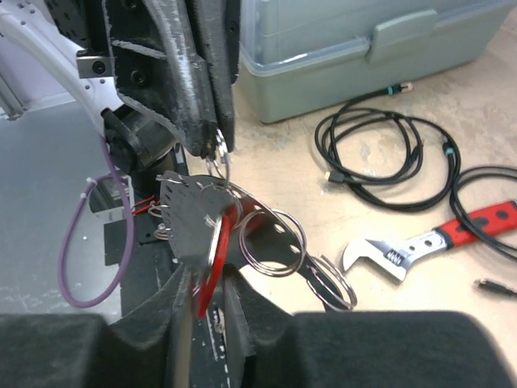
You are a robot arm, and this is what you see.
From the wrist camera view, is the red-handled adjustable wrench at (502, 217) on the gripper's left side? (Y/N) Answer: N
